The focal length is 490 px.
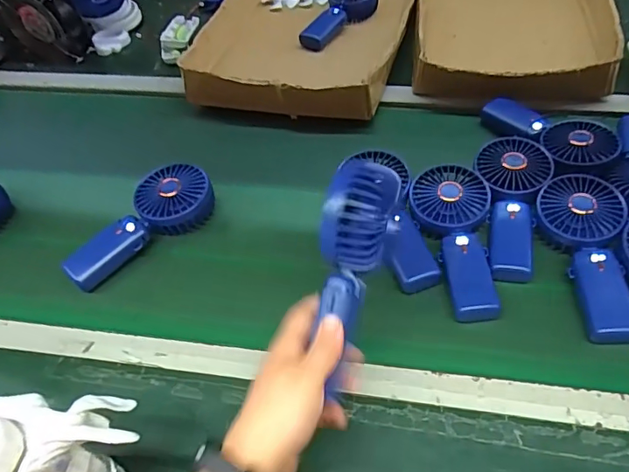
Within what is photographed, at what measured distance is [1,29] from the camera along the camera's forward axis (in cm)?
85.4

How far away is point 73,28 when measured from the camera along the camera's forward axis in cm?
83.5

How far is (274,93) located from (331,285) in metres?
0.391

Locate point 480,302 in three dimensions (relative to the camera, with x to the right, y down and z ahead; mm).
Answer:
(161, 65, 463)

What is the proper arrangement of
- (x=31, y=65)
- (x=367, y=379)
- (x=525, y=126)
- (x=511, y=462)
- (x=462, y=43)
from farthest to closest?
1. (x=31, y=65)
2. (x=462, y=43)
3. (x=525, y=126)
4. (x=367, y=379)
5. (x=511, y=462)

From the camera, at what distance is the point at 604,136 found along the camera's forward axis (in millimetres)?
544

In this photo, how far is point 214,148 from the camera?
986 millimetres

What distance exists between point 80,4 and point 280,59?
37.9 centimetres

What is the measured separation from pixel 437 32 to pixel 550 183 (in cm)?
38.8

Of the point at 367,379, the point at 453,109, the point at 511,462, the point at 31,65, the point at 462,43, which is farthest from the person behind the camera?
the point at 31,65

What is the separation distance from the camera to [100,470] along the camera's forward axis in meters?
0.355

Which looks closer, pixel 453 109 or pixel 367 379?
pixel 367 379

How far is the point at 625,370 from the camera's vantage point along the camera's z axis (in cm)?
44.3

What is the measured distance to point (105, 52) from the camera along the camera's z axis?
2.843ft

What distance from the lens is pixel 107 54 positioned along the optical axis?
86.6cm

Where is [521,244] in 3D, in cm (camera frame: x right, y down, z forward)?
(21.7, 0.9, 49.8)

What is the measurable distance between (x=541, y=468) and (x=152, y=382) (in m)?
0.343

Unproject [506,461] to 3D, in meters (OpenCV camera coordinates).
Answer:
(0.153, 0.180, 0.382)

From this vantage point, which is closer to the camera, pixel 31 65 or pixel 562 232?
pixel 562 232

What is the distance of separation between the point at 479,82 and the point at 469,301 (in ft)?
1.069

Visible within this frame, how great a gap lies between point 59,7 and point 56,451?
73.9cm

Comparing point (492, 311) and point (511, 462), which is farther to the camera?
point (492, 311)

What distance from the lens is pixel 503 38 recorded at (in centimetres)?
76.8
